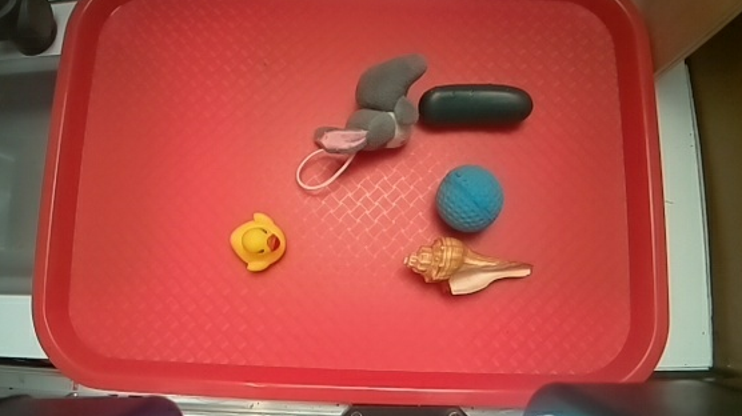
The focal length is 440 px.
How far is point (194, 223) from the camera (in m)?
0.298
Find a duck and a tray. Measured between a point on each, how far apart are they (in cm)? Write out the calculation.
Duck: pixel (259, 242), depth ≈ 27.9 cm
Tray: pixel (172, 90), depth ≈ 30.6 cm
Difference in the image plane ≈ 12.9 cm
Depth difference = 30.6 - 27.9 = 2.7 cm
Distance = sqrt(difference in the image plane^2 + depth difference^2) = sqrt(12.9^2 + 2.7^2) = 13.2 cm
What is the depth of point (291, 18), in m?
0.309
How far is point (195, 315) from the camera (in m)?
0.293
